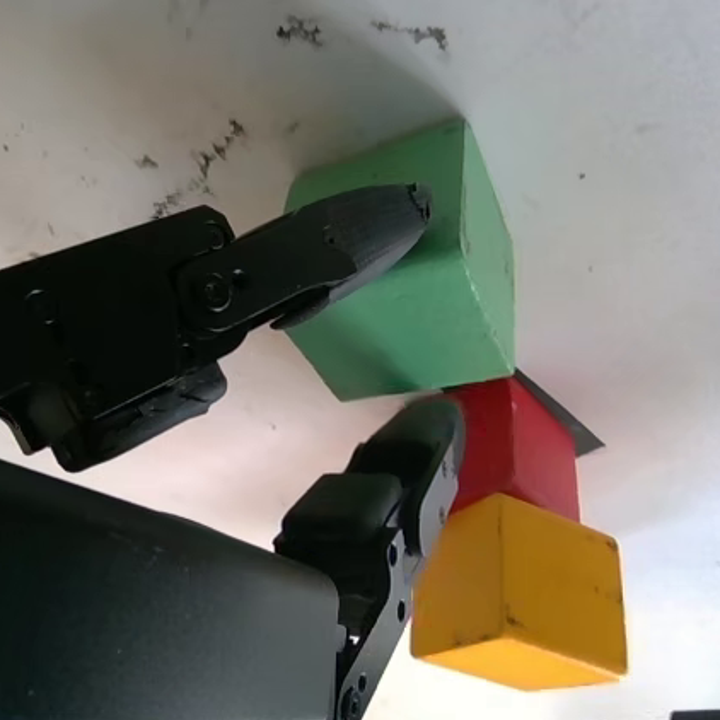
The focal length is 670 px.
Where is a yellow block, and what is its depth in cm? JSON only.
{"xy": [519, 598], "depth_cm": 19.7}
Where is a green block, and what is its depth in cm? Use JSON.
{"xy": [429, 325], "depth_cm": 15.4}
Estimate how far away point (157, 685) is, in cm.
6.9
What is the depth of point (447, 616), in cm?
21.1
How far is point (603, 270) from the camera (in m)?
0.195
